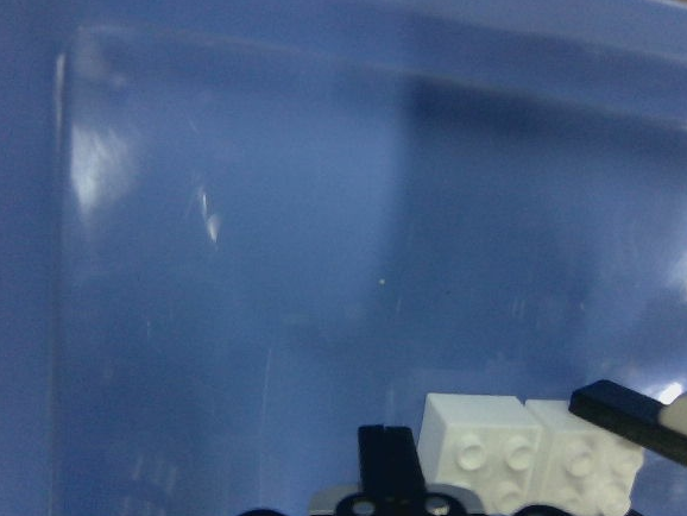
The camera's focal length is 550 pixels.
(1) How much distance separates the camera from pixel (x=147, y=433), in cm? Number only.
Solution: 17.1
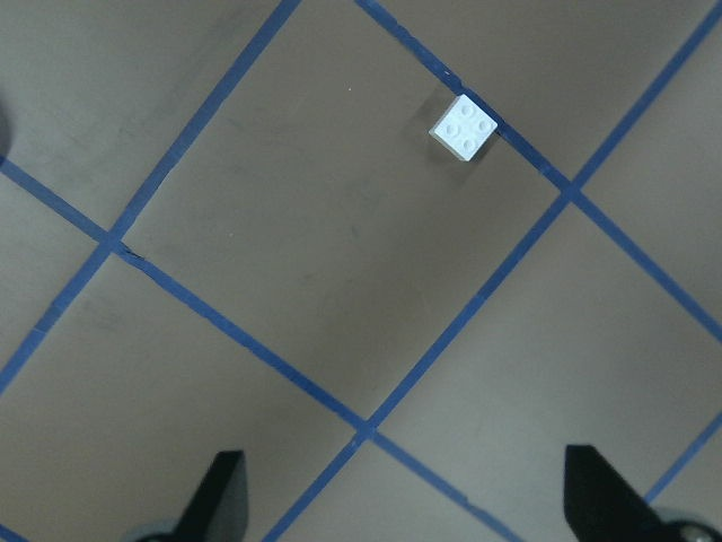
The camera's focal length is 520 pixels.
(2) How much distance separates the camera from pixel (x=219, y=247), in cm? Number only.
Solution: 37.6
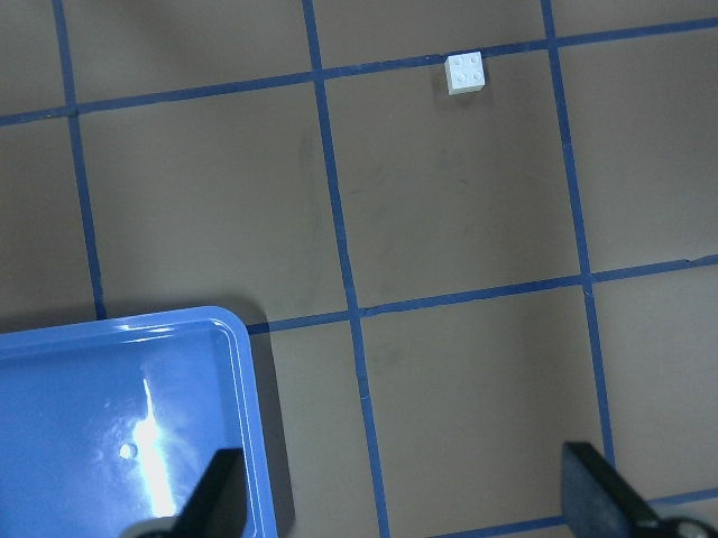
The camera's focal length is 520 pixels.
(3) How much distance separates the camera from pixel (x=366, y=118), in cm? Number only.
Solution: 51.9
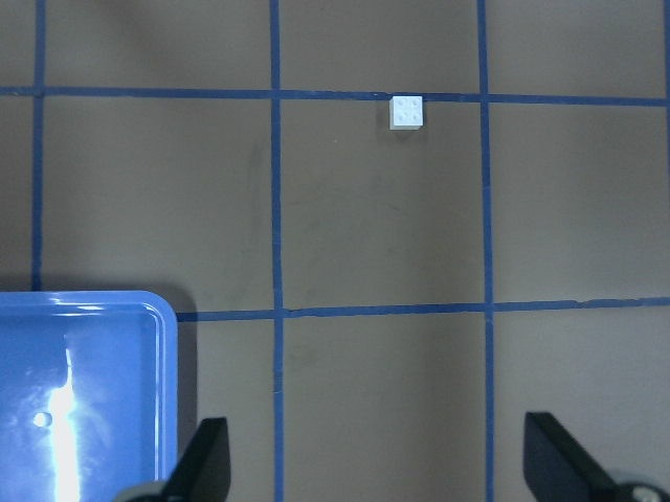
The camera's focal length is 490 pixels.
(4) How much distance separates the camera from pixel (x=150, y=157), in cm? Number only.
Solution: 51.3
